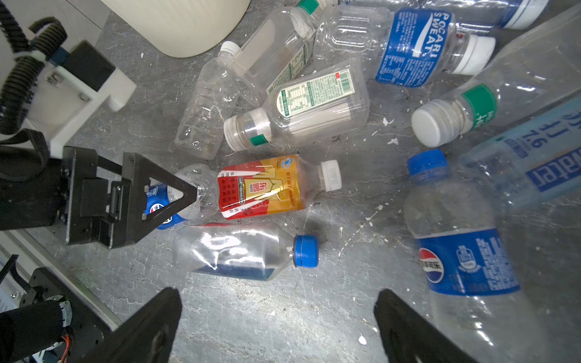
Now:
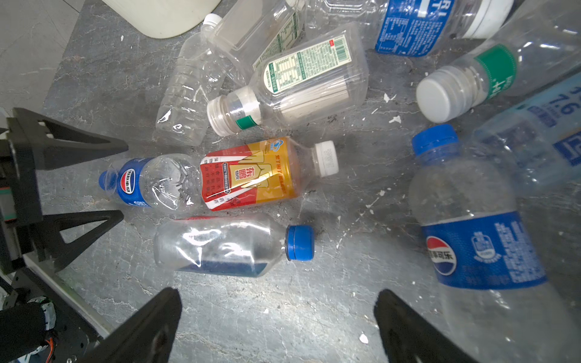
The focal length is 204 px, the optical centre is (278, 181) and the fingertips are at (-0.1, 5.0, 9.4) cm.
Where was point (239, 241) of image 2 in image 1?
[252, 248]
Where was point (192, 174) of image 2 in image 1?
[206, 184]
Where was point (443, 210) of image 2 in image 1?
[433, 225]
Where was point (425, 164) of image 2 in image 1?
[419, 184]
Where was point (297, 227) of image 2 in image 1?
[303, 237]
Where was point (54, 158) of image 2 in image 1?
[96, 170]
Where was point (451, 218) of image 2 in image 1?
[440, 233]
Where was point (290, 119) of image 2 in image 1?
[298, 138]
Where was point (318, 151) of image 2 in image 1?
[324, 169]
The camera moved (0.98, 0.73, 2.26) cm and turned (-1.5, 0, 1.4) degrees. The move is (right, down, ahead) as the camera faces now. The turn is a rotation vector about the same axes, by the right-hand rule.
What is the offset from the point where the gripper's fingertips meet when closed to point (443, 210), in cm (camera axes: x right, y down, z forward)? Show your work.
Match in image 1: (433, 225)
Lens distortion: small
Corrected for the turn = (433, 225) rotated by (1.5, 0, -1.4) degrees = (433, 216)
Disparity in x = 433 − 443 = -10 px
Pixels from centre = 433 − 278 = 155 px
Depth = (focal length × move right − pixels from centre × move ahead) / disparity = (204 × 0.98 − 155 × 2.26) / (-10) = (199.92 − 350.3) / (-10) = -150.38 / (-10) = 15.0 cm
Right of the camera = (x − centre x) × depth / focal length = (443 − 278) × 15.0 / 204 = 12.1 cm
Down from the camera = (y − centre y) × depth / focal length = (210 − 181) × 15.0 / 204 = 2.1 cm
Offset = (right, down, depth) − fingertips = (12.1, 2.1, 15.0) − (-0.1, 5.0, 9.4) = (12.2, -2.9, 5.6) cm
Between the fingers? no
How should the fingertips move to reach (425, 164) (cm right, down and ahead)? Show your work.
Match in image 1: (419, 184)
Lens distortion: small, but non-square pixels can throw off triangulation
Depth ≈ 17.0 cm
Right of the camera ≈ 12.4 cm
Down from the camera ≈ -1.3 cm
Offset = (right, down, depth) − fingertips = (12.4, -1.3, 17.0) − (-0.1, 5.0, 9.4) = (12.5, -6.3, 7.6) cm
Between the fingers? no
